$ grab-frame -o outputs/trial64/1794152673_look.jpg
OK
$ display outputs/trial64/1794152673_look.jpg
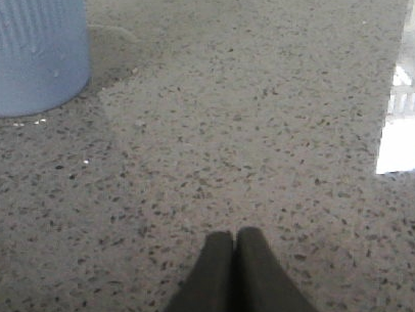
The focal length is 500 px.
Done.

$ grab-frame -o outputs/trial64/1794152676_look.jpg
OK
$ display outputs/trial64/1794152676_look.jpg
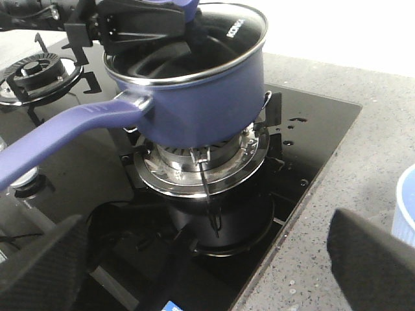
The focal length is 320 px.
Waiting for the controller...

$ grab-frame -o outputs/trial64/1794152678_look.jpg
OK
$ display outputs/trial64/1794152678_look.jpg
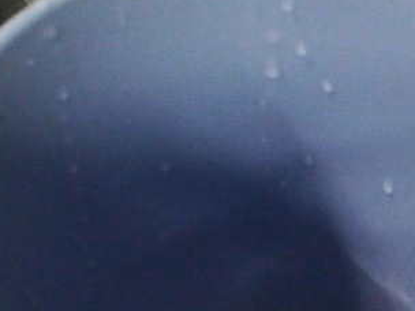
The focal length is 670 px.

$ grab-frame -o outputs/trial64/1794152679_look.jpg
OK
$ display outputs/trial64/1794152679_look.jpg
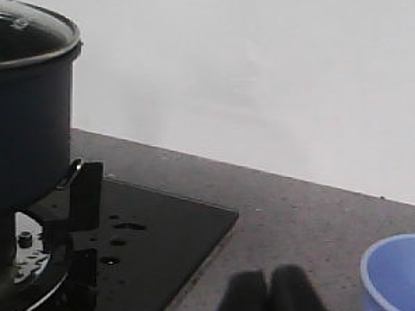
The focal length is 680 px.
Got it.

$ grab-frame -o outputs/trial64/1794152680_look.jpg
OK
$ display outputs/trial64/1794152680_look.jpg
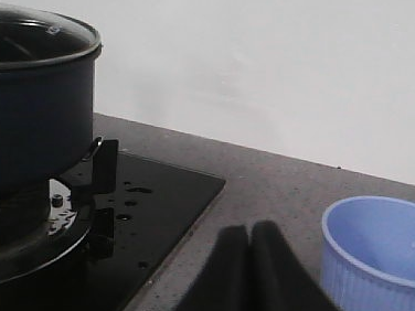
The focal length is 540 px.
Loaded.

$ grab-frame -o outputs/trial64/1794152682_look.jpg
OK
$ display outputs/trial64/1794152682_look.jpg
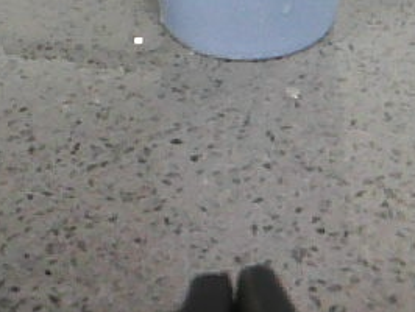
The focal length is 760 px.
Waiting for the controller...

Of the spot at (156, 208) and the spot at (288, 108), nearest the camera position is the spot at (156, 208).
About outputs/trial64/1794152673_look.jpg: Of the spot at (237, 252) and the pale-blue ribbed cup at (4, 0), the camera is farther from the pale-blue ribbed cup at (4, 0).
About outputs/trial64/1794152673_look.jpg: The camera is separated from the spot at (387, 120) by 21 cm.
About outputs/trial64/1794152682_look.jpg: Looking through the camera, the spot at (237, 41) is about 23 cm away.
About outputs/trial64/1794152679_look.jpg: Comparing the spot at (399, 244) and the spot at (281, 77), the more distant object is the spot at (281, 77).
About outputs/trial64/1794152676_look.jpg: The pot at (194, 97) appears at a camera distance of 27 cm.
